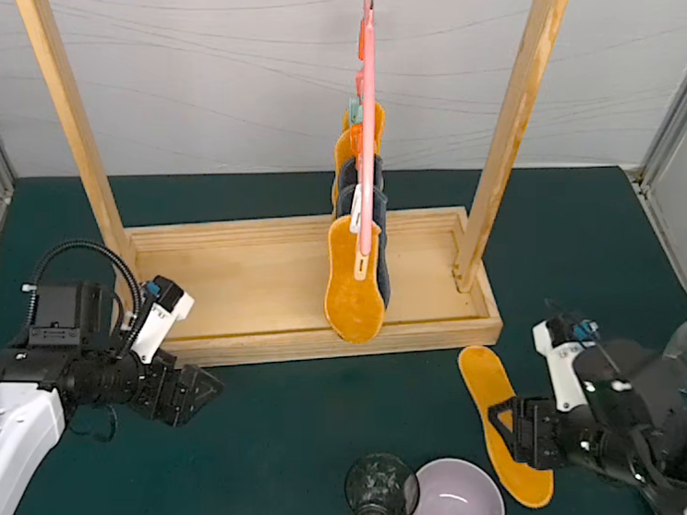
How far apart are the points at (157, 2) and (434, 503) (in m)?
0.795
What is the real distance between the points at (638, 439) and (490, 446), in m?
0.393
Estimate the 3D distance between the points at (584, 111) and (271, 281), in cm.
62.0
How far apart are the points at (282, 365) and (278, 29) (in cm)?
51.9
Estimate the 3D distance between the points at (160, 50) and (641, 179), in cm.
90.3
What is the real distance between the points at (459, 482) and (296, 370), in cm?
27.4
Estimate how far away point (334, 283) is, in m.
0.864
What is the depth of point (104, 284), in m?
0.711
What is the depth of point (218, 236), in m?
1.101
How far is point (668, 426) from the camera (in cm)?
53.5
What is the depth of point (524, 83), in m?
0.764
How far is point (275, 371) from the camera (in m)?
0.996
